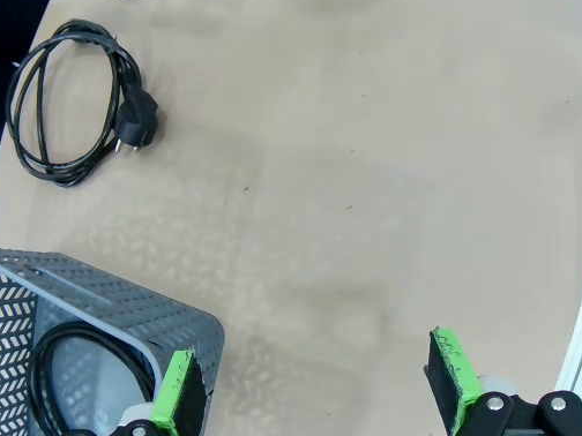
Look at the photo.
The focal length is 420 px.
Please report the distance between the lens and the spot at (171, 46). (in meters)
0.355 m.

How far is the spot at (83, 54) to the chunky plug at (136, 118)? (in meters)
0.139 m.

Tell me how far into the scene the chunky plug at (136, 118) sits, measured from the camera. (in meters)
0.319 m.

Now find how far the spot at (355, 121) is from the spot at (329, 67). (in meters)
0.052 m.

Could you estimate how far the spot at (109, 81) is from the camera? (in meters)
0.367 m.

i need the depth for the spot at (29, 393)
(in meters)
0.352 m.

